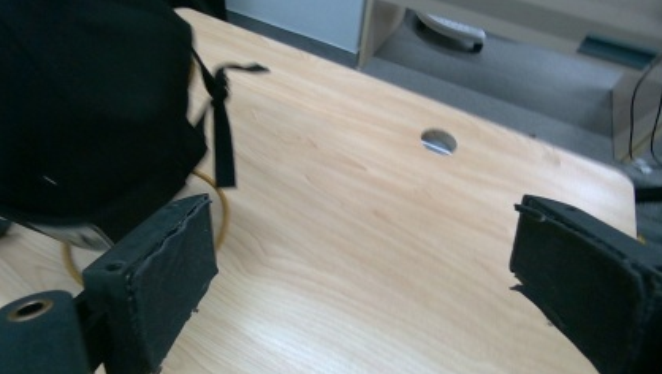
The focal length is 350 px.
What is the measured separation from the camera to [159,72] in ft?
0.628

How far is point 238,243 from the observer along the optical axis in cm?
35.0

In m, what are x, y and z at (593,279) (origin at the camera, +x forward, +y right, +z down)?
(0.067, 0.051, 0.018)

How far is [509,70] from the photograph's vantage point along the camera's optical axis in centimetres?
172.5

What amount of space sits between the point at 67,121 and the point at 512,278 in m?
0.384

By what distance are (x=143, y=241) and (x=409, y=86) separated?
162.4 cm

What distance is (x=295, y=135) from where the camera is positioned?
0.456 m

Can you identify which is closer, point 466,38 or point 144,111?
point 144,111

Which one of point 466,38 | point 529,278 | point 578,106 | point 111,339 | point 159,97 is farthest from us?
point 466,38

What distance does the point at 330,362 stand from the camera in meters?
0.288

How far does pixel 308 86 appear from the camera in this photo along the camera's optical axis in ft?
1.730

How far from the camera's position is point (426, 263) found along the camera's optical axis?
35.3 cm

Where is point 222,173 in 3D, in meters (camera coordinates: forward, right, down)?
(0.262, -0.083, -0.010)

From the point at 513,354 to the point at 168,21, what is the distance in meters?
0.370

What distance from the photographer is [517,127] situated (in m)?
1.449

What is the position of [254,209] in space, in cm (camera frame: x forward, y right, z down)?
(37.7, -8.4, 2.5)

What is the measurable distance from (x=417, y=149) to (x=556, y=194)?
0.180 metres

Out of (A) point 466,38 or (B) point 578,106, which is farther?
(A) point 466,38

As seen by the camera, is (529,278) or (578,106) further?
(578,106)

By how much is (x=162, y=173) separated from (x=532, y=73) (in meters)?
1.973

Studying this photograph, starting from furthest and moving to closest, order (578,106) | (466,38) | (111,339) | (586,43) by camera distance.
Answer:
(466,38)
(578,106)
(586,43)
(111,339)

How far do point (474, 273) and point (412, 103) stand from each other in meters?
0.274

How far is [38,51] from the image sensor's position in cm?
15.4
